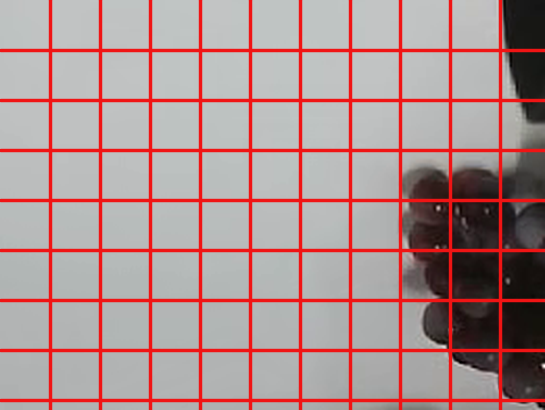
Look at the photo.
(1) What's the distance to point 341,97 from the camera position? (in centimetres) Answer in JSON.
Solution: {"answer_cm": 39.2}
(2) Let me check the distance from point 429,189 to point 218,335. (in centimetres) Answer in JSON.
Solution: {"answer_cm": 12.7}
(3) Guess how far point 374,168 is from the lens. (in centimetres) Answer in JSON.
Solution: {"answer_cm": 41.1}
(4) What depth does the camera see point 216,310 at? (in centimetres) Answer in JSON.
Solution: {"answer_cm": 45.9}
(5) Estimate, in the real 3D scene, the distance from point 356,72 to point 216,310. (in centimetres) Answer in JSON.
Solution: {"answer_cm": 13.4}
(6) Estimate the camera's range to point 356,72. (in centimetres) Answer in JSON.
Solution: {"answer_cm": 38.6}
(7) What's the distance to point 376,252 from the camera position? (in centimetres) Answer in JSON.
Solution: {"answer_cm": 43.6}
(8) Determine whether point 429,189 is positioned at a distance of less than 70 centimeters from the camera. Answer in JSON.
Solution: {"answer": true}
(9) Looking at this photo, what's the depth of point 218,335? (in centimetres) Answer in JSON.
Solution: {"answer_cm": 46.8}
